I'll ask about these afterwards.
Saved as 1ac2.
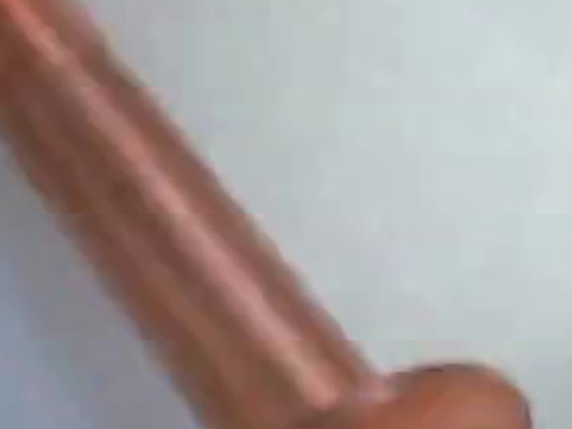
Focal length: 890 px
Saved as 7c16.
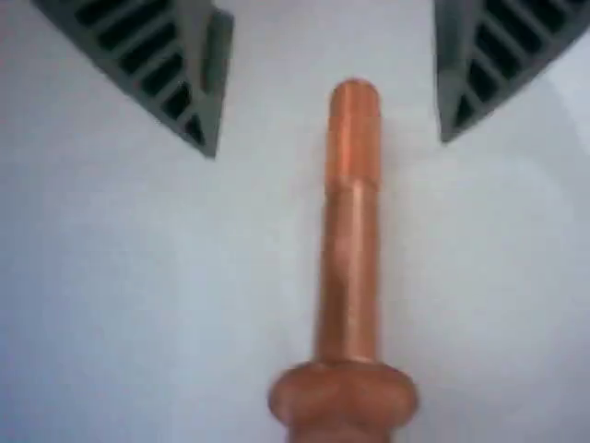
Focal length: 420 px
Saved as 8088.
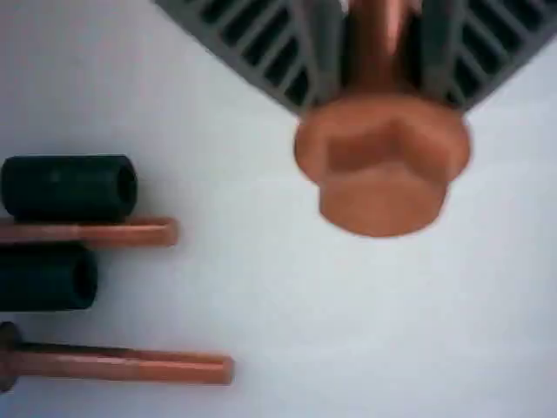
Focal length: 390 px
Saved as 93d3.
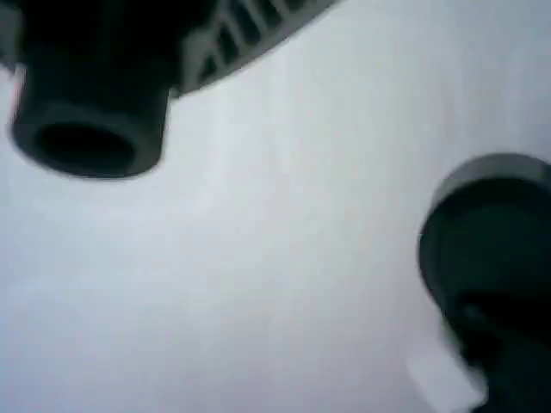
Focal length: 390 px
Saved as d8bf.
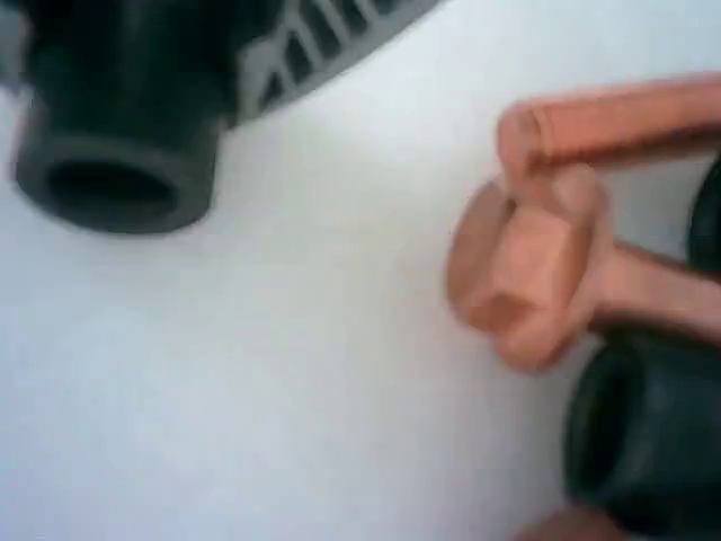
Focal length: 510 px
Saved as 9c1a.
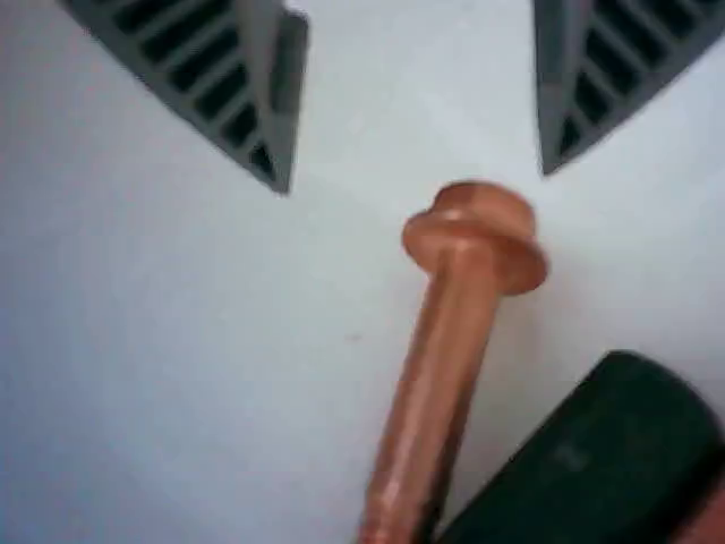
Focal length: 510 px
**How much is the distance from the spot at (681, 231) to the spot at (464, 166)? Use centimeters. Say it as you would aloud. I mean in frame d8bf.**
Six centimetres

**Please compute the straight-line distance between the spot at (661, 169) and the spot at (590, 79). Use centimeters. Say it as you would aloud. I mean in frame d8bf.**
Three centimetres

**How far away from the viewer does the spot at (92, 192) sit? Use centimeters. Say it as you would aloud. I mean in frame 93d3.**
Twenty-three centimetres

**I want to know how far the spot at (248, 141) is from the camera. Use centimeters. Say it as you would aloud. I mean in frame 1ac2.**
Seventeen centimetres

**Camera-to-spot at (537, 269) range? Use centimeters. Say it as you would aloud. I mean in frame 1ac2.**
Seventeen centimetres

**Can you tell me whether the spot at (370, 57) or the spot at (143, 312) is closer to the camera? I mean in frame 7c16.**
The spot at (370, 57)

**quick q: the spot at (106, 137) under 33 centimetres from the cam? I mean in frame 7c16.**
Yes

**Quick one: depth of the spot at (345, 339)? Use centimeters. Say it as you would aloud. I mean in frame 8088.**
Twenty-six centimetres

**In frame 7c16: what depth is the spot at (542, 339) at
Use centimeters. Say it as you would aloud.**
Twenty-three centimetres

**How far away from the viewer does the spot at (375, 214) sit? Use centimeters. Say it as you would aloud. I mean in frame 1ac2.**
Eighteen centimetres

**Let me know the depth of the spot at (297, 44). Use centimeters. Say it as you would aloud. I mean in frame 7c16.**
Fourteen centimetres

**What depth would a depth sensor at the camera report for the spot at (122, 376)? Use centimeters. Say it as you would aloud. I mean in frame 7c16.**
Twenty-four centimetres

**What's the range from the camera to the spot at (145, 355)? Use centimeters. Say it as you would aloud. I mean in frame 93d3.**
Twenty-four centimetres

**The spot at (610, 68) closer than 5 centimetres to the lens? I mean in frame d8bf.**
No

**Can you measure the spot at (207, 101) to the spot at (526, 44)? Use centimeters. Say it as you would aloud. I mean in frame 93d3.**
Nineteen centimetres

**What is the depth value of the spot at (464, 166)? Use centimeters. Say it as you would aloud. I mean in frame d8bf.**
Thirteen centimetres

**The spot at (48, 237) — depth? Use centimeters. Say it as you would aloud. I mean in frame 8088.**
Twenty-two centimetres

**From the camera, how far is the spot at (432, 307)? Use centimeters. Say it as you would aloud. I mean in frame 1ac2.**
Eighteen centimetres

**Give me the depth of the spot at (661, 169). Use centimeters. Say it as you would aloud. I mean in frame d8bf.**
Thirteen centimetres

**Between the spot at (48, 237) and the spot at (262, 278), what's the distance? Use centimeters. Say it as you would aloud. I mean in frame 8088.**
Thirteen centimetres

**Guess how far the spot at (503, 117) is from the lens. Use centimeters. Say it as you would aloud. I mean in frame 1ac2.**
Sixteen centimetres

